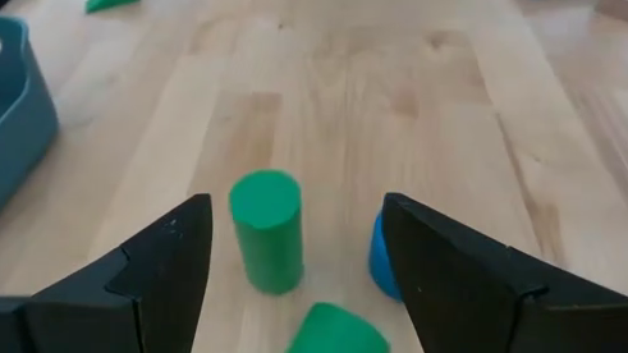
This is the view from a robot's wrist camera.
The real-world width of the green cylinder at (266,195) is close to 2.6 cm.
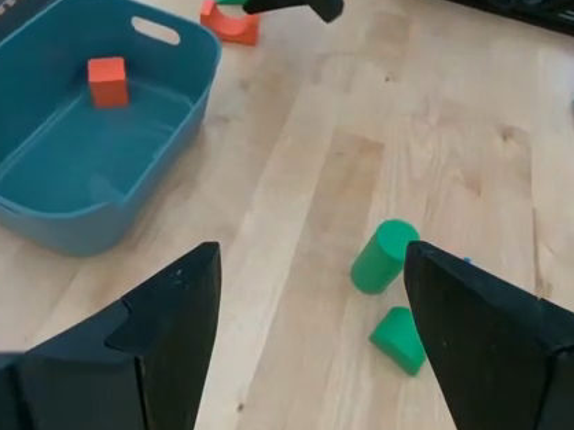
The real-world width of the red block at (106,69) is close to 3.0 cm.
